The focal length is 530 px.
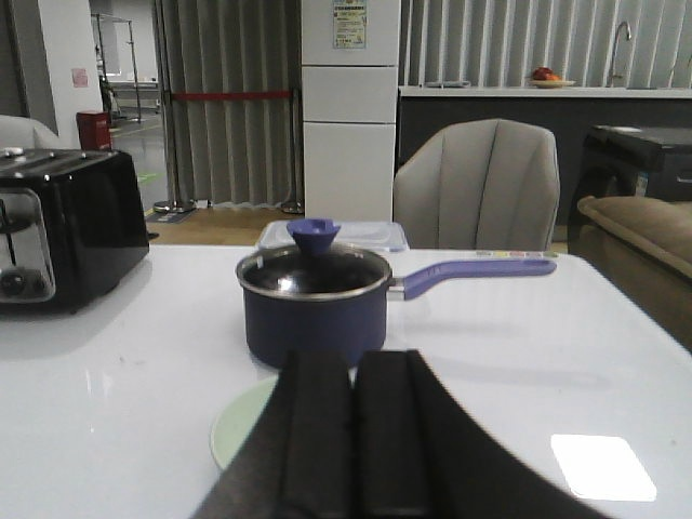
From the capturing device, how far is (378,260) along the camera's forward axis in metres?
0.619

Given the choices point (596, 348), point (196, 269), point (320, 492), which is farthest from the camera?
point (196, 269)

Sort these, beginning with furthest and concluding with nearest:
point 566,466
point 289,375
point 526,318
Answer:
1. point 526,318
2. point 566,466
3. point 289,375

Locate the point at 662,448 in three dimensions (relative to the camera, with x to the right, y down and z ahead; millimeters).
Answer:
(269, 169, 452)

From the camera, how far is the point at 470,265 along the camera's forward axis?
0.587 meters

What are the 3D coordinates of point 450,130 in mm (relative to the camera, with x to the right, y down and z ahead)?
(336, -364, 1663)

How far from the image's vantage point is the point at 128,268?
2.629 ft

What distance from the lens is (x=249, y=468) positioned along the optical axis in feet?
0.254

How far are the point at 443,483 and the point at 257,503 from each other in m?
0.025

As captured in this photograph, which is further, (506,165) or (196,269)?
(506,165)

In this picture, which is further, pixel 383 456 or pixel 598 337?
pixel 598 337

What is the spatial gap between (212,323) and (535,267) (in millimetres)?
389

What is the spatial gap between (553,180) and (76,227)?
1.223m

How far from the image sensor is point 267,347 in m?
0.562

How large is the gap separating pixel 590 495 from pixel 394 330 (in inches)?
11.55

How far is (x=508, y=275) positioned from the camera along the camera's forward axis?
58.5 centimetres

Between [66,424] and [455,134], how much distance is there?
1.405 metres

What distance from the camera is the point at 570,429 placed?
0.475 metres

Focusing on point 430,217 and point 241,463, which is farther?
point 430,217

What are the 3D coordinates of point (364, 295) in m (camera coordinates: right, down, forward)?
(0.023, 0.050, 0.543)

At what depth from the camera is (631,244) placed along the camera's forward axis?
152.9 centimetres

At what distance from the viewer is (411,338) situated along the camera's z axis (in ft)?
2.080

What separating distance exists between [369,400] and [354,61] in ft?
11.093
